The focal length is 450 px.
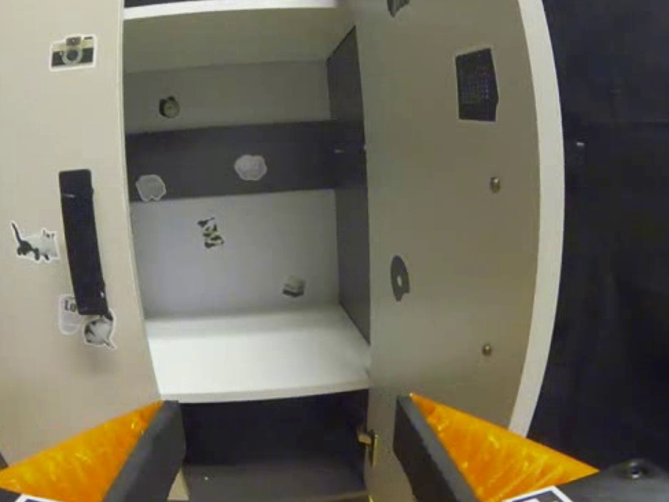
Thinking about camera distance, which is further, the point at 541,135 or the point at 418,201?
the point at 418,201

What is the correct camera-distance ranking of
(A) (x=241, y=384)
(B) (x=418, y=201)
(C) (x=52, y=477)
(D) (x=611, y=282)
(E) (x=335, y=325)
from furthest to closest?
(D) (x=611, y=282) → (E) (x=335, y=325) → (A) (x=241, y=384) → (B) (x=418, y=201) → (C) (x=52, y=477)

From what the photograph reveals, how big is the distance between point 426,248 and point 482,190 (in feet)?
0.30

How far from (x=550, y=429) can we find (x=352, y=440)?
739 millimetres

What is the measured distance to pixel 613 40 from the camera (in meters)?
0.76

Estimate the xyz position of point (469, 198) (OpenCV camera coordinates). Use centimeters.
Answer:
(7.7, -3.2, 24.0)

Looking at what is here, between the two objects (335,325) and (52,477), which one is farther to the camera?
(335,325)

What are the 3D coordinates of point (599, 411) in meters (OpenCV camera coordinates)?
(0.677, 0.472, 0.895)

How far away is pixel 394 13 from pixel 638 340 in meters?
0.94

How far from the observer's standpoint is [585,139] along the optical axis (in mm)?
905

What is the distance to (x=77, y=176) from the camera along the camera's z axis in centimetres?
32.2

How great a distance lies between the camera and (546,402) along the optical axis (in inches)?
41.66

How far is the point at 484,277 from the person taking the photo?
0.763 feet

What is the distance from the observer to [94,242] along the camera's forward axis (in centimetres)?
34.4

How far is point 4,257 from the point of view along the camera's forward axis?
35.7cm

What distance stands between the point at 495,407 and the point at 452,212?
0.13 m

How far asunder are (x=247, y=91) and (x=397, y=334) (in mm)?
507

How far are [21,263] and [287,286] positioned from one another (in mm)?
459

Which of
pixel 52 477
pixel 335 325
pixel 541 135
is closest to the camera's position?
pixel 52 477

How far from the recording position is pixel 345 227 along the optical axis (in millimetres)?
675

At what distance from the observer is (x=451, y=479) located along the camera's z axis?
100mm

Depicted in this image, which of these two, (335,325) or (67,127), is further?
(335,325)

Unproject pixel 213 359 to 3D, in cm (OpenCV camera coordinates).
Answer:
(-15.2, 16.2, 53.7)
